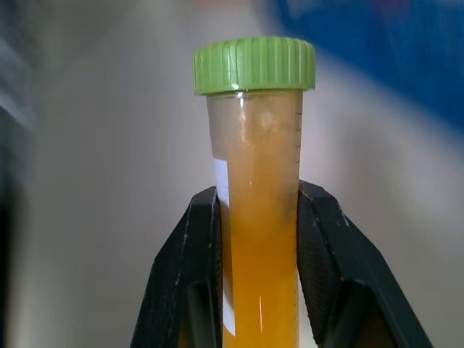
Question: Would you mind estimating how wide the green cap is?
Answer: 0.5 inches

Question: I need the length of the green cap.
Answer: 1.3 inches

